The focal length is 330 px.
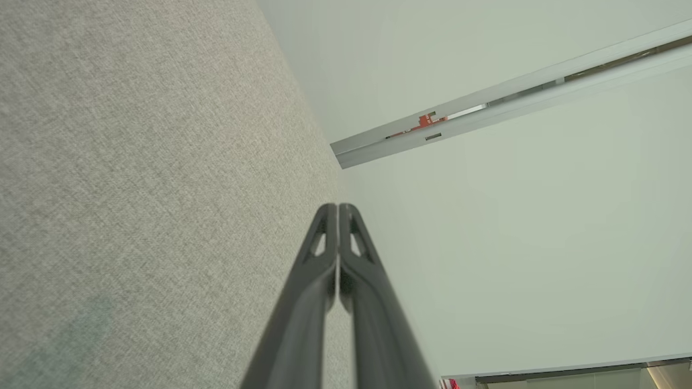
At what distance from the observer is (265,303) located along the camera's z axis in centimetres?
22.1

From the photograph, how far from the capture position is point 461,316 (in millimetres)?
1022

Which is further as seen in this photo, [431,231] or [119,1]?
[431,231]

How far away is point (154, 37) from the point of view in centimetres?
19.1

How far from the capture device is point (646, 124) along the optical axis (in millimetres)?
658

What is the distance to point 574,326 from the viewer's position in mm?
979

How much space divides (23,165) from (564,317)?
3.948 ft

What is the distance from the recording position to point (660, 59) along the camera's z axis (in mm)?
594

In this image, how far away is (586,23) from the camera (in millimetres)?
577

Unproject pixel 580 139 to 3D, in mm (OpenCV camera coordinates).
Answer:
(484, -113, 691)

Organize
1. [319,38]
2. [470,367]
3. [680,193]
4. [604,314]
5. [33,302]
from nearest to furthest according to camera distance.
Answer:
1. [33,302]
2. [319,38]
3. [680,193]
4. [604,314]
5. [470,367]

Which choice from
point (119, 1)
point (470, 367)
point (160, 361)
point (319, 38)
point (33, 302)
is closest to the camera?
point (33, 302)

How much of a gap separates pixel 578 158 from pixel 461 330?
2.073 ft

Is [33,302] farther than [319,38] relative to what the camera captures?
No

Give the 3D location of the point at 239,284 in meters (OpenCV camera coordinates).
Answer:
(-0.068, 0.058, 0.204)

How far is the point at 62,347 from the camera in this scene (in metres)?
0.115

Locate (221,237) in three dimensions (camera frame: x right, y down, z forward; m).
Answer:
(-0.078, 0.027, 0.200)

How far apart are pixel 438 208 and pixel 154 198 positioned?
740mm

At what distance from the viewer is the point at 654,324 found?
93.7cm

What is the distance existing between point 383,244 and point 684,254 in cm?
73.2

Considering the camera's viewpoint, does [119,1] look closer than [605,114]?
Yes

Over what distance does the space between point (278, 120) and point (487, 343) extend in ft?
3.560

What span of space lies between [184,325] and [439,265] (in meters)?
0.844
